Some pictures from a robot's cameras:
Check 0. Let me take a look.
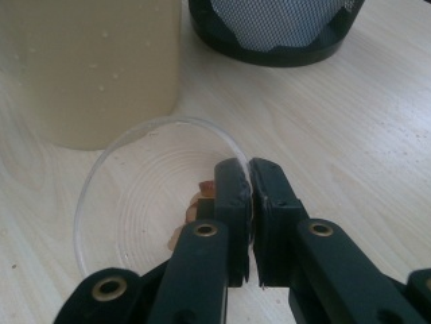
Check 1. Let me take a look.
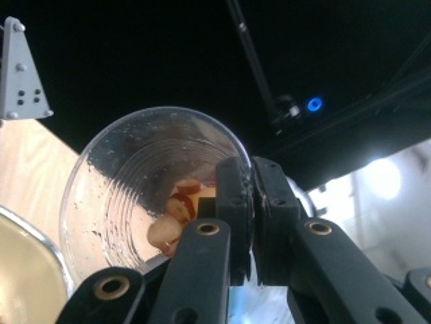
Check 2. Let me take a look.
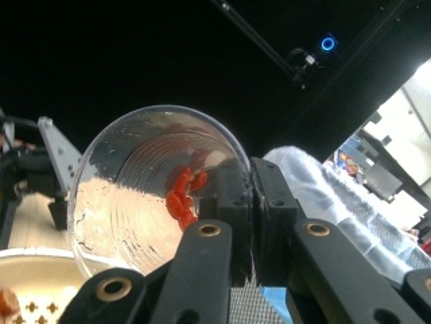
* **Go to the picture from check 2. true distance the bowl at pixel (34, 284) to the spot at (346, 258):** 214 mm
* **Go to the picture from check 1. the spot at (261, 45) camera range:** 1024 mm
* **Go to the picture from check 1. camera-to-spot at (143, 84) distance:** 1098 mm
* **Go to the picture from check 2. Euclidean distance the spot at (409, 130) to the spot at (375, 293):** 4759 mm
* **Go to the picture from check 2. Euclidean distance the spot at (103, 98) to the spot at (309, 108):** 875 mm
